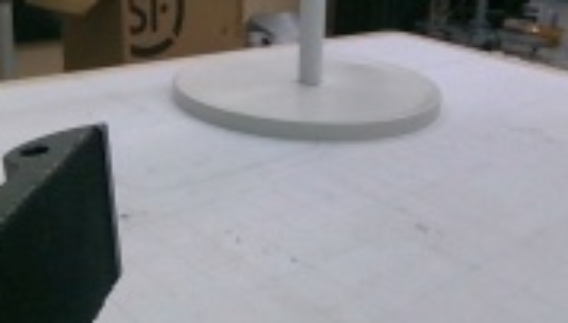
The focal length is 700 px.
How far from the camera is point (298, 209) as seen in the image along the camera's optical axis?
14.33 inches

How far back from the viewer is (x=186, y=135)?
18.04 inches

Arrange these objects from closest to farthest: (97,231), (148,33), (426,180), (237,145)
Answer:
(97,231), (426,180), (237,145), (148,33)

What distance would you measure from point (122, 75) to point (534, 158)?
1.103 ft

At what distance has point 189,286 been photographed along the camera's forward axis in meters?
0.294

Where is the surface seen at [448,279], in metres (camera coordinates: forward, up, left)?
(0.304, -0.052, -0.073)

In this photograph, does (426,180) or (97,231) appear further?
(426,180)

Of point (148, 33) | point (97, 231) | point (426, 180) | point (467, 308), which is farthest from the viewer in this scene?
point (148, 33)

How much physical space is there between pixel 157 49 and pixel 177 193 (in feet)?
5.464

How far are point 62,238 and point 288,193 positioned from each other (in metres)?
0.302

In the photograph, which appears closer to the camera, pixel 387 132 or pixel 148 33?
pixel 387 132

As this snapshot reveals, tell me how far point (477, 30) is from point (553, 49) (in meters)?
0.410

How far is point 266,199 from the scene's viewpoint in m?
0.373

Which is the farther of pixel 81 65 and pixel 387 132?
pixel 81 65

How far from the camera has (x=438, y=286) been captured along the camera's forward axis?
0.300 meters

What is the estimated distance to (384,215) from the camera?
1.189ft

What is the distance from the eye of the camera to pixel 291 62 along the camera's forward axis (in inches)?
24.18

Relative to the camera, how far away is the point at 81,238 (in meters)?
0.088

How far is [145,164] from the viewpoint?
410 millimetres

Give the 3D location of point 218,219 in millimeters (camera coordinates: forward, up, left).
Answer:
(350, -28, 32)

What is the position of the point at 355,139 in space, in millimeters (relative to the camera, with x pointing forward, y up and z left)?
(466, 15, -49)

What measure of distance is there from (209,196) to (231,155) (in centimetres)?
6.1

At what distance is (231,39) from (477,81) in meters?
1.685
